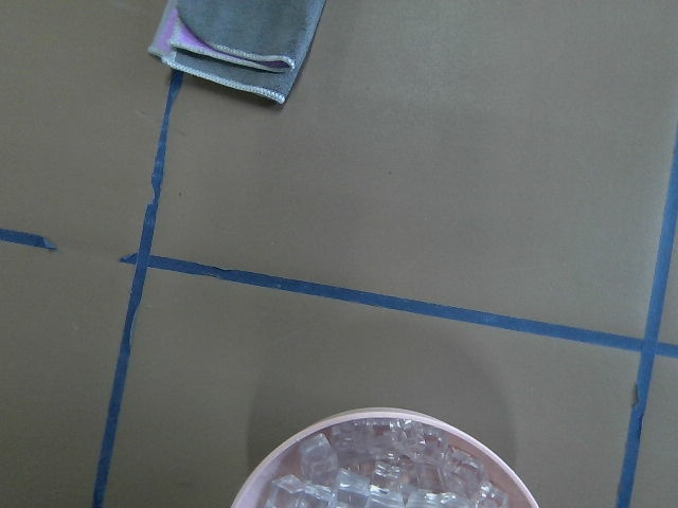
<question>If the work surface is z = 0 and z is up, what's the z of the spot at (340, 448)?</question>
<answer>Relative to the work surface, the height of the spot at (340, 448) is 4.3 cm.</answer>
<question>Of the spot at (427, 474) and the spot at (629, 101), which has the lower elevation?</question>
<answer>Of the spot at (427, 474) and the spot at (629, 101), the spot at (629, 101) is lower.</answer>
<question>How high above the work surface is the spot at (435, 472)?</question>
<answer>The spot at (435, 472) is 4.0 cm above the work surface.</answer>
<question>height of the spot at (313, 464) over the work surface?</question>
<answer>The spot at (313, 464) is 4.3 cm above the work surface.</answer>
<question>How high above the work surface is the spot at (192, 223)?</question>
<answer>Measured up from the work surface, the spot at (192, 223) is at 0.0 cm.</answer>
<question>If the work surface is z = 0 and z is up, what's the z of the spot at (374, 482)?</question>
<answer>The spot at (374, 482) is 4.4 cm above the work surface.</answer>
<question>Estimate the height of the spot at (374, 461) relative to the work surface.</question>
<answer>Relative to the work surface, the height of the spot at (374, 461) is 4.0 cm.</answer>
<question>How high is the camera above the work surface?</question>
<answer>The camera is 39.0 cm above the work surface.</answer>
